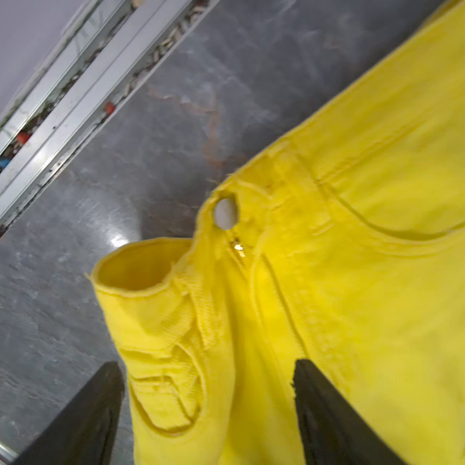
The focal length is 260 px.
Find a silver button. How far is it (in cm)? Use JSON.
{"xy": [225, 209], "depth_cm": 14.7}
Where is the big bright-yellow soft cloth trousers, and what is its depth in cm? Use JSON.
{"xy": [388, 267], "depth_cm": 15.2}
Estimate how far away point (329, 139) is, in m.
0.142
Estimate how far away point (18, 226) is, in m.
0.174
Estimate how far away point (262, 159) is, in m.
0.143
